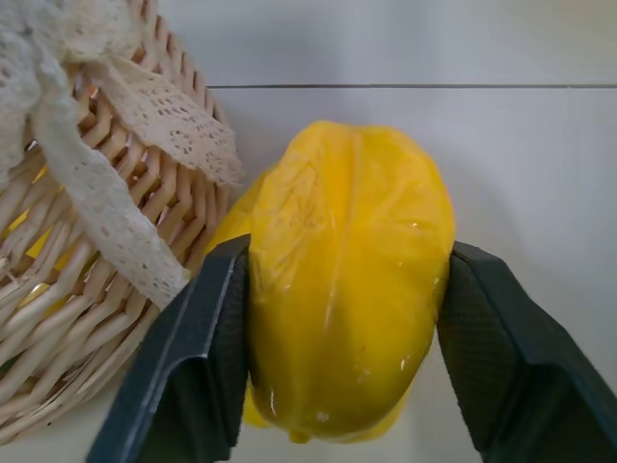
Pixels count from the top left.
Prompt: Would you mind estimating how wide the lumpy yellow fruit at (348, 221) is? Round it.
Response: about 0.04 m

Prompt: How far is the lumpy yellow fruit at (348, 221) from where the picture was taken? Round it.
Response: about 0.08 m

Prompt: From where this photo was taken, how far away is the basket at (63, 349)? Round it.
Response: about 0.11 m

Prompt: Tell me how long the lumpy yellow fruit at (348, 221) is, end to end. Round it.
Response: about 0.07 m

